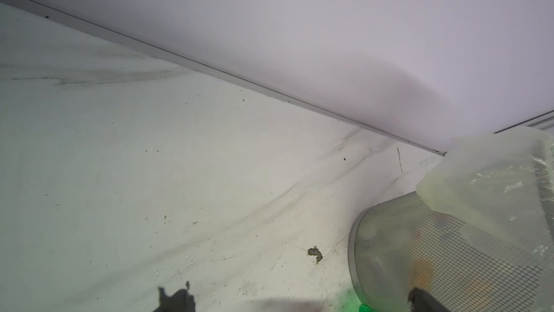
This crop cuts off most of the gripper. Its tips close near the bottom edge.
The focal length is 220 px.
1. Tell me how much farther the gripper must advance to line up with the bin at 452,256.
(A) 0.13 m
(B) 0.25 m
A
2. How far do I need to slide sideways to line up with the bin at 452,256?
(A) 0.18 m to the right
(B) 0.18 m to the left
A
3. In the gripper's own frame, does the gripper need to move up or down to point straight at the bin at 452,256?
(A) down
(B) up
A
